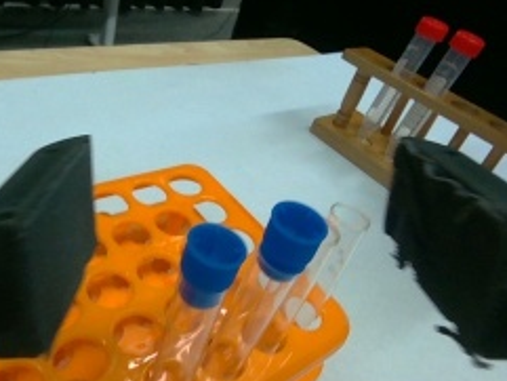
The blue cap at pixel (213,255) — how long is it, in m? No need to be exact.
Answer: 0.02
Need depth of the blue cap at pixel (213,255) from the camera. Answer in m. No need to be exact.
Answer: 0.12
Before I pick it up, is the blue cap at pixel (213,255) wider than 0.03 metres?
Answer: no
